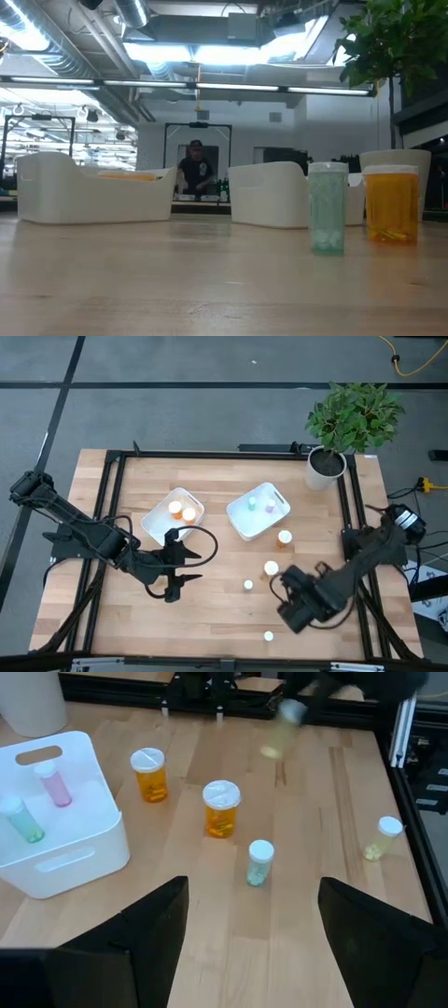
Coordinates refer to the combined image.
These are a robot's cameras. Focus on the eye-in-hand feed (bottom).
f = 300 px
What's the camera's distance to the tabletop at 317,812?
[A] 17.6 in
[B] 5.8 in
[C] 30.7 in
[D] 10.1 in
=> A
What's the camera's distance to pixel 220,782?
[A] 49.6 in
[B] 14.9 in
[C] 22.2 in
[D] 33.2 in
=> B
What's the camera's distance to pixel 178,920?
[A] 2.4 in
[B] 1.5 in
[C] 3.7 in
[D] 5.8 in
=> C
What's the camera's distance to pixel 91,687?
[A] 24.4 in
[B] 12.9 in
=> A
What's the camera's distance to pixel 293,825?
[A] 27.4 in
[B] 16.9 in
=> B
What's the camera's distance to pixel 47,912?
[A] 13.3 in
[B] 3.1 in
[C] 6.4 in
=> A
